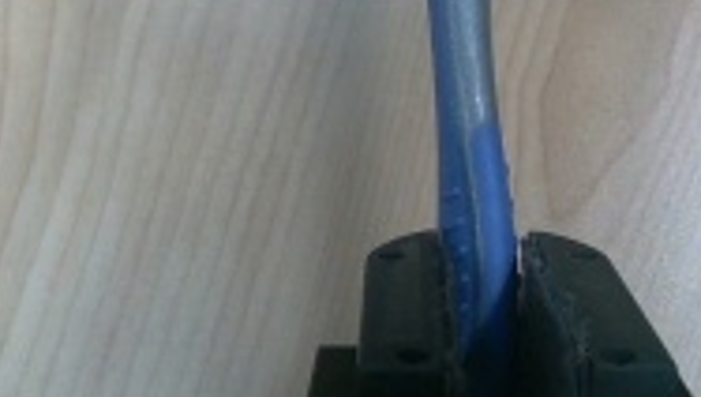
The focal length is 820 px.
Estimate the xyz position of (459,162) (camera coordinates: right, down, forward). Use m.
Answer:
(0.012, -0.004, 0.086)

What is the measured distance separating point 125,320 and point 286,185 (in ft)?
0.14

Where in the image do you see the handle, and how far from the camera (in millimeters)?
[466, 185], 86 millimeters

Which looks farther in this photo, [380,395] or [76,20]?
[76,20]

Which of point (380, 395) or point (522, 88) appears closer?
point (380, 395)

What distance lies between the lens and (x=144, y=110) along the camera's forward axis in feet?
0.57

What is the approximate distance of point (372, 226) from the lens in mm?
161

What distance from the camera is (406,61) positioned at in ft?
0.55

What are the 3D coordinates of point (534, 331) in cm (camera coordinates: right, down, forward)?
(2.0, 1.4, 8.6)

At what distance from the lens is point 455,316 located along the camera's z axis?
88 millimetres

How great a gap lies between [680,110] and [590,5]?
0.03 metres

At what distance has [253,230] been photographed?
0.543 feet

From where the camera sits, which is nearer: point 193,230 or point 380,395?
point 380,395

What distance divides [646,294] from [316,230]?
6.5 centimetres

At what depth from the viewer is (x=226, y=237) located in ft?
0.55

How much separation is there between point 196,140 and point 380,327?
0.10 metres

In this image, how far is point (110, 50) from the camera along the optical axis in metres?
0.18

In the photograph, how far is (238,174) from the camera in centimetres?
16.8
